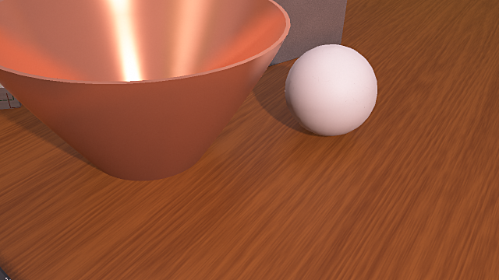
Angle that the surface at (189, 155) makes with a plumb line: 31°
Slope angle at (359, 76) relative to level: 50°
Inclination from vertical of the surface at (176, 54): 30°
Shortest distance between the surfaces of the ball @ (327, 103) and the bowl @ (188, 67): 26 mm
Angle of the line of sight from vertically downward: 57°
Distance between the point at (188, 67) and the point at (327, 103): 97 mm
